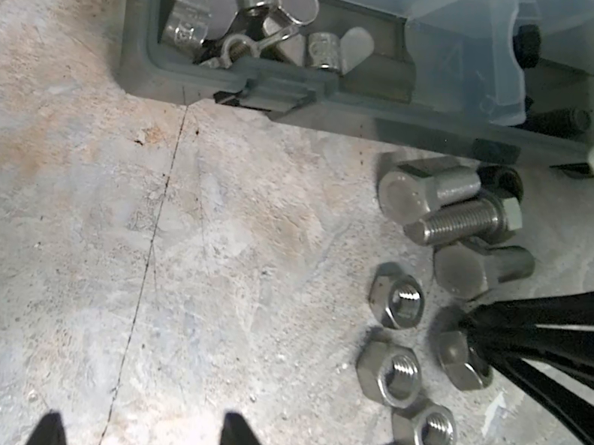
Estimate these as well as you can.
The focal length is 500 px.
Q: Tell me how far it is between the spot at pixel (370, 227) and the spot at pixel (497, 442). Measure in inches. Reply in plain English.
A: Just about 4.6 inches.
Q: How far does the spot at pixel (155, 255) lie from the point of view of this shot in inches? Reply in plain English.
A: 7.9 inches.
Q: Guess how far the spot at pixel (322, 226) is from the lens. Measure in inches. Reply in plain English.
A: The camera is 9.7 inches from the spot at pixel (322, 226).
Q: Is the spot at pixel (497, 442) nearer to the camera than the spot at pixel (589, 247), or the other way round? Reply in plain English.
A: The nearer one is the spot at pixel (497, 442).
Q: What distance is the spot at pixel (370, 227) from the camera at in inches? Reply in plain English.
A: It's about 10.4 inches away.
